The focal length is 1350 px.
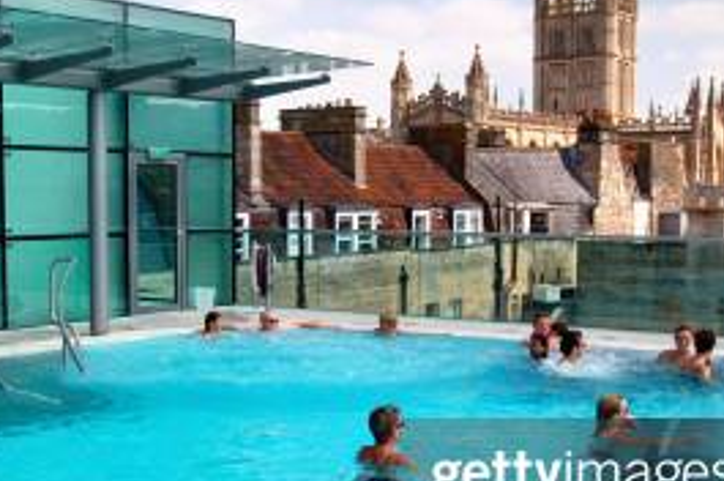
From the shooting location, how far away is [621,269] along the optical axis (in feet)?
56.4

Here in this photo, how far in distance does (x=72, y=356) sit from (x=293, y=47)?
531 cm

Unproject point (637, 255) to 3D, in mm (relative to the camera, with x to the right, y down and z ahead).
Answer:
(3374, 200, 17012)

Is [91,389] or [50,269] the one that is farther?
[50,269]

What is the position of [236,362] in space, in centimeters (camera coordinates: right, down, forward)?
(-143, 138, 1532)

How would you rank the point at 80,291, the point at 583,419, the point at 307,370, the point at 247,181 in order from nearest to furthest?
the point at 583,419
the point at 307,370
the point at 80,291
the point at 247,181

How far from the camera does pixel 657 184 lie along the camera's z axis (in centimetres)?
5923

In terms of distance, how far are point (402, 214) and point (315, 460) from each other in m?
29.7

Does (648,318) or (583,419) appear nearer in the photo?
(583,419)

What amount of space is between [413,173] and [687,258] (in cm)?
2630

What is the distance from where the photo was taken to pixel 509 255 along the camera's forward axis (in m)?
18.8

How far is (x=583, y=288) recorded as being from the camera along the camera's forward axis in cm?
1721

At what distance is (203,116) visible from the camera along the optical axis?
19.5 metres

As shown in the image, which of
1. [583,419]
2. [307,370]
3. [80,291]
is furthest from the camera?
[80,291]

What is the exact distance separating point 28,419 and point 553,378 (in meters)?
5.48

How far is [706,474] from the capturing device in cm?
722

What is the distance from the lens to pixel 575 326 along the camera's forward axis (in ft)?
55.8

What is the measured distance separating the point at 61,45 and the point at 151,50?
1.16m

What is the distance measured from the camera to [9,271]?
16827 millimetres

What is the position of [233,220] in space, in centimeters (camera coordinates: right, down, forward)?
(-191, -30, 2003)

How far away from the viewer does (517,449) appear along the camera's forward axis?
9183 mm

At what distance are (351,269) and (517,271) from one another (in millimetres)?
2554
